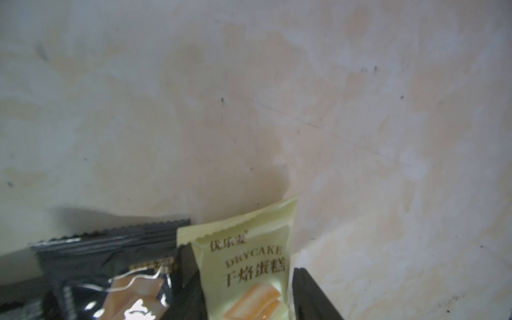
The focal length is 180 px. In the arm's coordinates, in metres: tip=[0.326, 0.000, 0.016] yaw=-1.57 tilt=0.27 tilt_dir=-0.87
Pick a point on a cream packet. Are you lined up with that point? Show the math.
Cream packet: at (238, 238)
Spot straight below the gripper: (253, 268)
Gap right in the image ≈ -0.009 m
Gap up in the image ≈ 0.026 m
Image right, in the arm's axes = (cos(yaw), sin(yaw)) = (cos(-1.57), sin(-1.57)) = (0.001, -1.000)
Image up, in the arm's axes = (-sin(yaw), cos(yaw)) = (1.000, 0.001)
Move = gap right × image right + gap up × image up = -0.009 × (0.001, -1.000) + 0.026 × (1.000, 0.001) = (0.026, 0.009) m
Goal = tip + move = (0.326, 0.000) + (0.026, 0.009) = (0.352, 0.009) m
Length of the move = √(0.026² + 0.009²) = 0.028 m
Lined up (within 0.02 m)? 0.028 ≥ 0.02, so no
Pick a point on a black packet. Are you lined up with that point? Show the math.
Black packet: at (111, 249)
Spot straight below the gripper: (253, 268)
Gap right in the image ≈ -0.062 m
Gap up in the image ≈ 0.022 m
Image right, in the arm's axes = (cos(yaw), sin(yaw)) = (cos(-1.57), sin(-1.57)) = (0.001, -1.000)
Image up, in the arm's axes = (-sin(yaw), cos(yaw)) = (1.000, 0.001)
Move = gap right × image right + gap up × image up = -0.062 × (0.001, -1.000) + 0.022 × (1.000, 0.001) = (0.022, 0.062) m
Goal = tip + move = (0.326, 0.000) + (0.022, 0.062) = (0.348, 0.062) m
Length of the move = √(0.022² + 0.062²) = 0.066 m
Lined up (within 0.02 m)? 0.066 ≥ 0.02, so no
